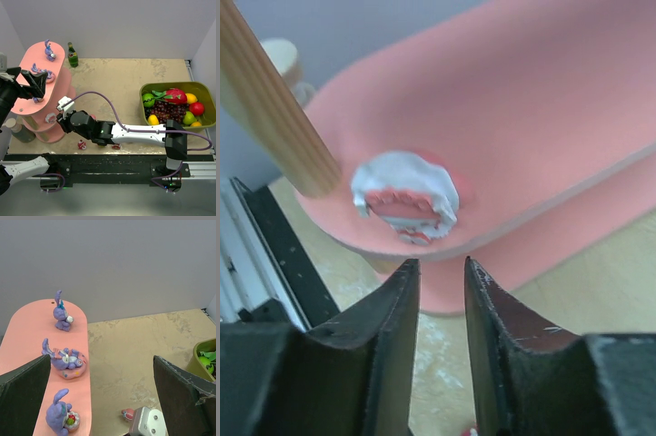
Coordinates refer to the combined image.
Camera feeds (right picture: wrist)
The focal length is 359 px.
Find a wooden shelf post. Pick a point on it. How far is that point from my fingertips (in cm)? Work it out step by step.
Where the fingertips would meet: pixel (439, 266), depth ≈ 14.9 cm
Wooden shelf post: pixel (264, 100), depth ≈ 15.9 cm
Forward = object depth - fingertip depth = 15.9 - 14.9 = 1.0 cm
Right of the fingertips ≈ -7.9 cm
Down from the fingertips ≈ -7.3 cm
Straight-line distance = √(forward² + right² + down²) = √(1.0² + (-7.9)² + (-7.3)²) = 10.8 cm
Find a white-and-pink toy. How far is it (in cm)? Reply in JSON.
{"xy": [406, 195], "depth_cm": 16.1}
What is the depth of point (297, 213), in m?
0.46
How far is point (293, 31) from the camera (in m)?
0.39
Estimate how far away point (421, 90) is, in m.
0.26
